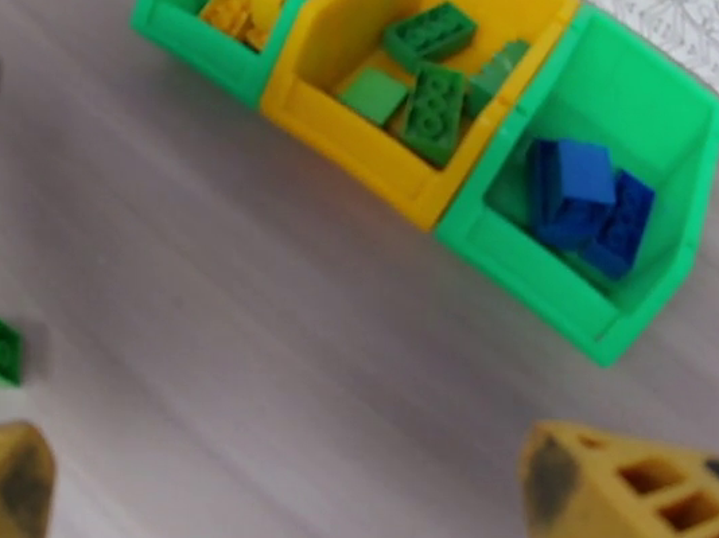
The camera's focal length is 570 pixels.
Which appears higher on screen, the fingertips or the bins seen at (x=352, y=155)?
the bins seen at (x=352, y=155)

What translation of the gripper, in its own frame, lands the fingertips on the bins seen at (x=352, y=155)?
1.1 inches right, 1.5 inches down and 8.5 inches forward

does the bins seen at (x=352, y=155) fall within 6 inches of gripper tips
no

